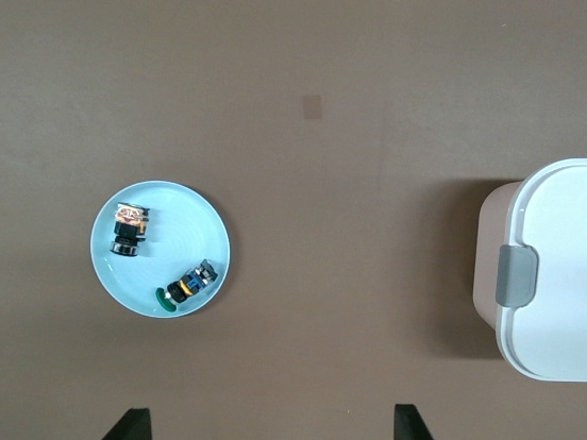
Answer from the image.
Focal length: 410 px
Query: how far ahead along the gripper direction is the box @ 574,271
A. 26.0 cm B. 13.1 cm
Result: A. 26.0 cm
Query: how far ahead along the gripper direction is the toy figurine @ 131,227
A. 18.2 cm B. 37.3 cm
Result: B. 37.3 cm
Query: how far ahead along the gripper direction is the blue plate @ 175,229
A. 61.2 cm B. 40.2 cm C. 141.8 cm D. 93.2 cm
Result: B. 40.2 cm
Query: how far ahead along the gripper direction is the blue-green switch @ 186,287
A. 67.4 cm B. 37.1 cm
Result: B. 37.1 cm
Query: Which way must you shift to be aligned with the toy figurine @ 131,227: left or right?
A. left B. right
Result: A. left
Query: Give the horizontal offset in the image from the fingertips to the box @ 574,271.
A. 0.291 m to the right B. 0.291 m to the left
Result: A. 0.291 m to the right
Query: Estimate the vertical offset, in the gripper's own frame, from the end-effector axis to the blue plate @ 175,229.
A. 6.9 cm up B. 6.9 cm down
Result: A. 6.9 cm up
